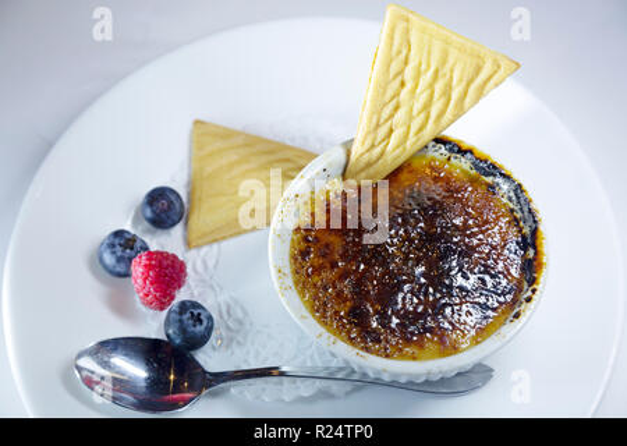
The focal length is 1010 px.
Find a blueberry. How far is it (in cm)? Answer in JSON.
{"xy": [120, 252], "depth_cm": 34.4}
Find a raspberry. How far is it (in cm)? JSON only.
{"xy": [158, 278], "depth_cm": 33.5}
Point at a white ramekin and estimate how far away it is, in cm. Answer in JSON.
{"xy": [336, 344], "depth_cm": 32.3}
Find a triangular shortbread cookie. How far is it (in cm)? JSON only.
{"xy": [230, 176], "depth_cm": 36.7}
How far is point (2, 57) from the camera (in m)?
0.42
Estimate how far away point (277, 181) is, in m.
0.37
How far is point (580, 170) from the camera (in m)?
0.37
